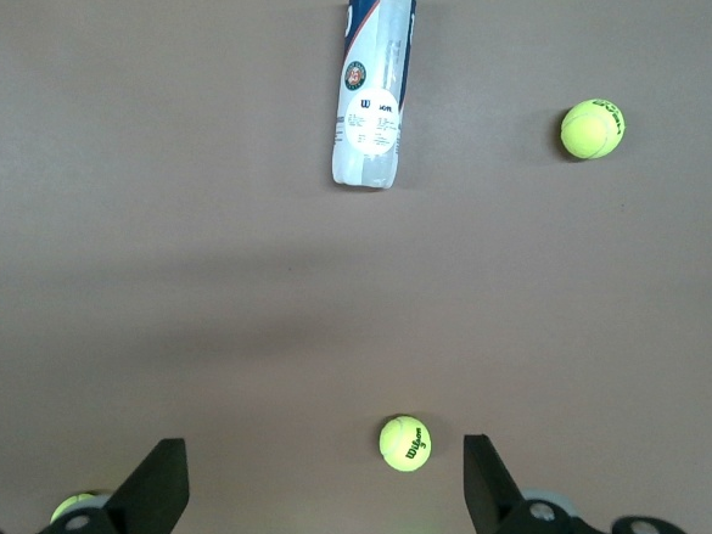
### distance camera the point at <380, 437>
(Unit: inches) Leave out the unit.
24.2

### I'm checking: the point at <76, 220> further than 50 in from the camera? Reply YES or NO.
NO

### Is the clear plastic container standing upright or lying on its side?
It is lying on its side.

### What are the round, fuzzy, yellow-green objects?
Tennis balls

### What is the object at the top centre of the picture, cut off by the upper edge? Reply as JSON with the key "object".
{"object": "tennis ball can"}

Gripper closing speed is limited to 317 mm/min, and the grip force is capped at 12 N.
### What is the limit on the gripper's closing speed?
317 mm/min

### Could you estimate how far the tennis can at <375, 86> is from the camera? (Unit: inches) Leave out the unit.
19.7

